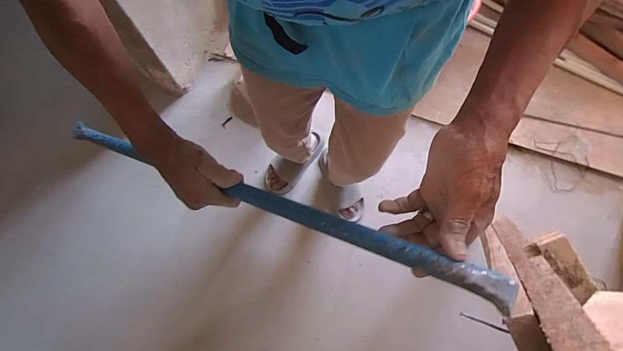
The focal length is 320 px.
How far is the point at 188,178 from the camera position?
1.260 ft

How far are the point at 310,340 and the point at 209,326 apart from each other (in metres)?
0.32

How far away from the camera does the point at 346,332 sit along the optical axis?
1027mm

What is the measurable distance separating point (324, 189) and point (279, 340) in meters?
0.52

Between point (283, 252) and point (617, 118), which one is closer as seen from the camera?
point (283, 252)

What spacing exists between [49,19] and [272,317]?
0.97 meters

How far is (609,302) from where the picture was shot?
374 mm

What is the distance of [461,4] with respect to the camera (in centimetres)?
38.1

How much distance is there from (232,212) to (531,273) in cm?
87.0

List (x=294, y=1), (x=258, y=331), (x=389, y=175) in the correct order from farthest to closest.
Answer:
(x=389, y=175)
(x=258, y=331)
(x=294, y=1)

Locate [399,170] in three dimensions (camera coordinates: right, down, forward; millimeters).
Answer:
(330, -18, 1201)

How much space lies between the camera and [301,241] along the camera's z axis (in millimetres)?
1123

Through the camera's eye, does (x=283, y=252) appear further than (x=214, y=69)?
No

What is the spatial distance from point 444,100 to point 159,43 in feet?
3.29

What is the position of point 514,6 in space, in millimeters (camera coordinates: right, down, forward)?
(201, -167, 318)

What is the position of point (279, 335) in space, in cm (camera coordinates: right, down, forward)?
(-10.2, 51.5, 103.5)

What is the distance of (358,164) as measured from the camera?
67.9 centimetres

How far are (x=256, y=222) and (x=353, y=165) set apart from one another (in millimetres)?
531

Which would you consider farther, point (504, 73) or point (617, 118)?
point (617, 118)

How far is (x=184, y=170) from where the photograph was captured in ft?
1.25

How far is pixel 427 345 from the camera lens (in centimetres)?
109.3

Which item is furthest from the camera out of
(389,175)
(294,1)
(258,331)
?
(389,175)

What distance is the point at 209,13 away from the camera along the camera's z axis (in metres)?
1.20
